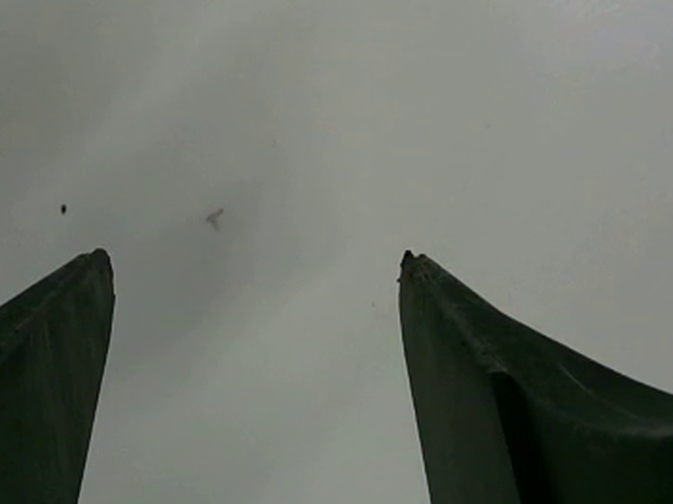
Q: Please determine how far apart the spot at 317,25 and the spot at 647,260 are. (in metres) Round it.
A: 0.16
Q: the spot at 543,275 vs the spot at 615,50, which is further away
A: spot at 543,275
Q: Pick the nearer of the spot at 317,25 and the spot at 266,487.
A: spot at 317,25
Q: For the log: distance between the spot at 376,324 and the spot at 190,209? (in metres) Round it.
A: 0.09
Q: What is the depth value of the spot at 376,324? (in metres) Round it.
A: 0.29
